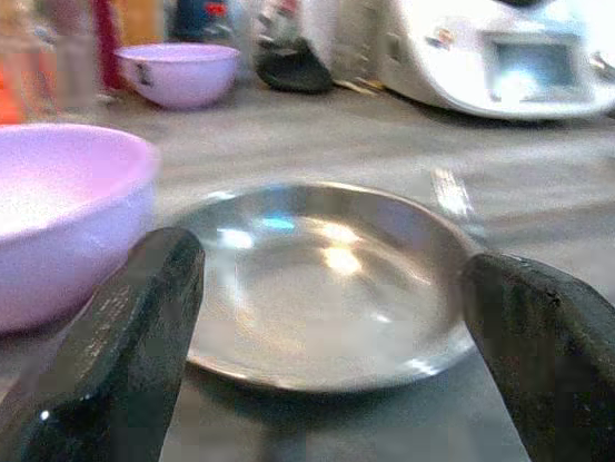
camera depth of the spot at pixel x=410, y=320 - 8 inches
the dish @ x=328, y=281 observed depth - 9 inches
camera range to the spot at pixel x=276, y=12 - 24 inches
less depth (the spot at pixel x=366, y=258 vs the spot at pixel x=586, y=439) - the spot at pixel x=586, y=439
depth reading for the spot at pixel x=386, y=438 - 6 inches
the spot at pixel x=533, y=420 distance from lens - 3 inches
